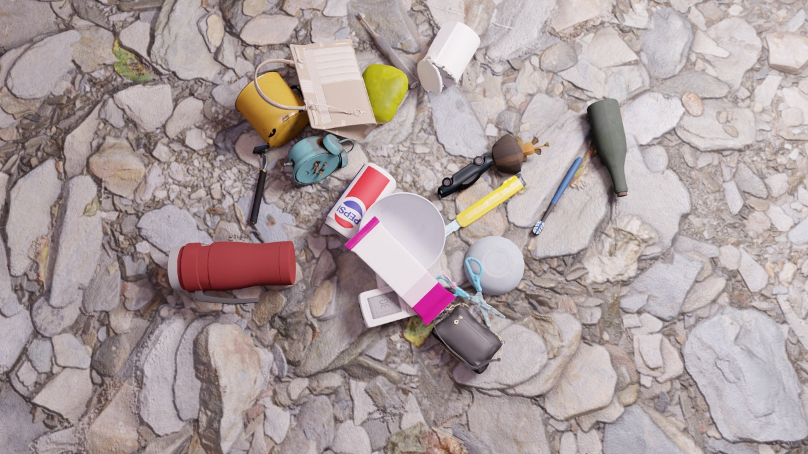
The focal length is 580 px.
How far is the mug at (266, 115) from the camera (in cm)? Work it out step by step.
Opposite edges: (250, 82), (296, 136)
True size ≈ 12.8 cm
Size in the image = √((296 - 250)² + (136 - 82)²) = 71 px
Depth = focal length × true size / size in the image = 580 × 12.8 / 71 = 104.6 cm
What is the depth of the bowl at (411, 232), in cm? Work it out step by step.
Opposite edges: (369, 207), (442, 252)
True size ≈ 14.5 cm
Size in the image = √((442 - 369)² + (252 - 207)²) = 86 px
Depth = focal length × true size / size in the image = 580 × 14.5 / 86 = 97.8 cm
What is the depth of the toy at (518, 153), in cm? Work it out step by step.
Opposite edges: (492, 146), (548, 145)
True size ≈ 10.0 cm
Size in the image = √((548 - 492)² + (146 - 145)²) = 56 px
Depth = focal length × true size / size in the image = 580 × 10.0 / 56 = 103.6 cm
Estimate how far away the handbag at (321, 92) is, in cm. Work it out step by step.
Opposite edges: (255, 88), (366, 88)
True size ≈ 19.2 cm
Size in the image = 366 - 255 = 111 px
Depth = focal length × true size / size in the image = 580 × 19.2 / 111 = 100.3 cm
